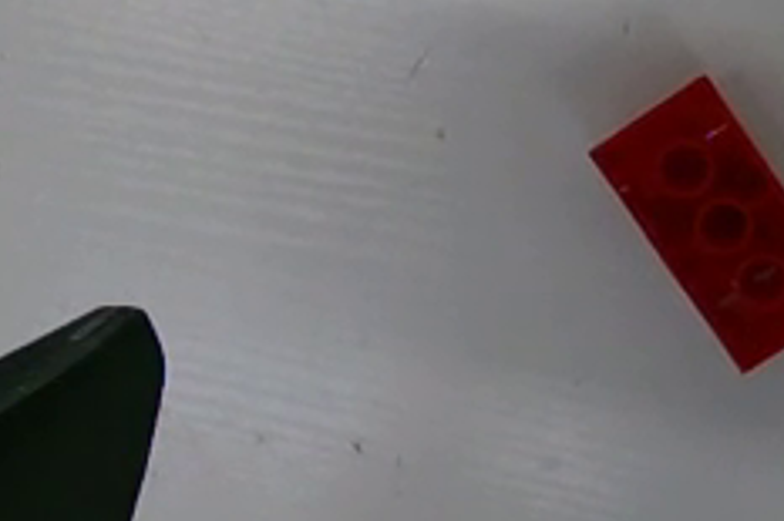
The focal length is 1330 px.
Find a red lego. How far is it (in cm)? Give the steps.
Position in the image: (681, 166)
Edges: (666, 266), (783, 186)
Span in pixels = √((783 - 666)² + (266 - 186)²) = 142 px
Physical span ≈ 3.2 cm
Distance from the camera = focal length · physical span / span in pixels = 1330 · 3.2 / 142 = 30.0 cm
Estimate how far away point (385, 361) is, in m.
0.331
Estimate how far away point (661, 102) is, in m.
0.291
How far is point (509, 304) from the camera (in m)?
0.326
